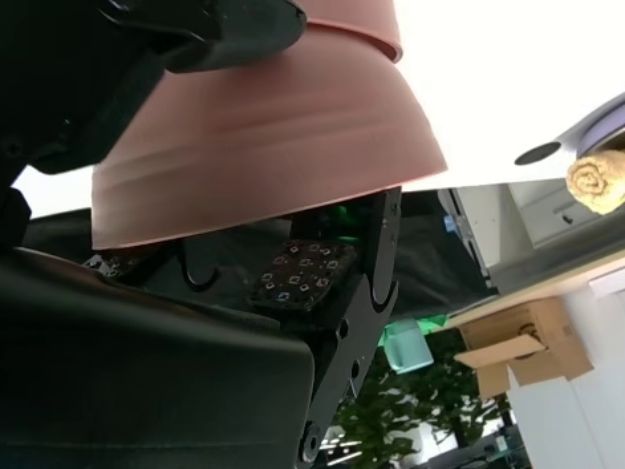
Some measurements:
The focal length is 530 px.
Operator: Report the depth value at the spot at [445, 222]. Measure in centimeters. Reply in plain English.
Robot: 104.9 cm or so.
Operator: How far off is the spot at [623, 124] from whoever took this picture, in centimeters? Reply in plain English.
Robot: Estimated at 51.1 cm.
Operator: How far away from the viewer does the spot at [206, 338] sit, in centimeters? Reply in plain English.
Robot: About 7.0 cm from the camera.
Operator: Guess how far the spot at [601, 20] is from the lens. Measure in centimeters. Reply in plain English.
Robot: 38.6 cm, roughly.
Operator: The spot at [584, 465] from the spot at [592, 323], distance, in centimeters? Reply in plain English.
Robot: Somewhere around 54.3 cm.
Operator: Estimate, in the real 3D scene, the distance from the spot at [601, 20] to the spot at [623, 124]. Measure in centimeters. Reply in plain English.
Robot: The distance is about 16.3 cm.
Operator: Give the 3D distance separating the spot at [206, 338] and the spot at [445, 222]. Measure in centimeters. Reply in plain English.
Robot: The distance is about 101.9 cm.
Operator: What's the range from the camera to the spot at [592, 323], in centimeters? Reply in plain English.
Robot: Roughly 198.4 cm from the viewpoint.
